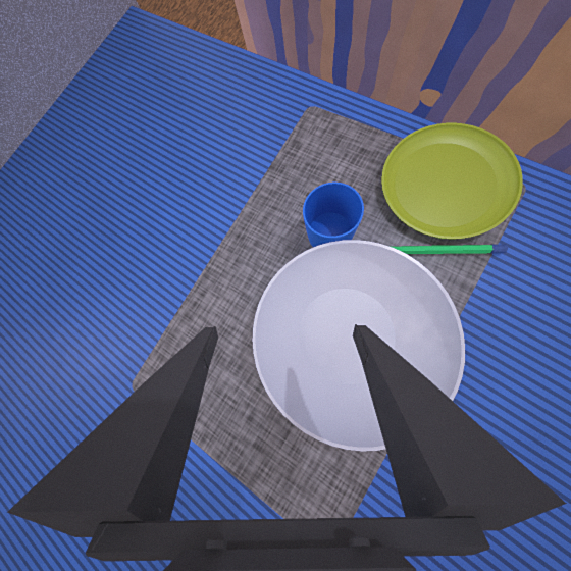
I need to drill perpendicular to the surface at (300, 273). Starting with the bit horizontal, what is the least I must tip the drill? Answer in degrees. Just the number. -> 37
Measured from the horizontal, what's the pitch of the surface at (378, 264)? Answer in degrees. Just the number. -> 52
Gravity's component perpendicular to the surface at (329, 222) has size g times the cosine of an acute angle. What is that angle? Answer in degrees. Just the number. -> 0
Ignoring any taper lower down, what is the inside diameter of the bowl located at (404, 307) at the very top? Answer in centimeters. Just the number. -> 17
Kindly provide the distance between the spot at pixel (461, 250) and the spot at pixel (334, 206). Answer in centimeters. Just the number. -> 13
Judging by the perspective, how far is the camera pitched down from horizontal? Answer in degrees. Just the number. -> 77
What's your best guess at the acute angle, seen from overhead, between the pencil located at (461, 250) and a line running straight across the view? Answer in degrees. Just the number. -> 2
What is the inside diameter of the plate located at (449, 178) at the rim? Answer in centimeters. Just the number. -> 13
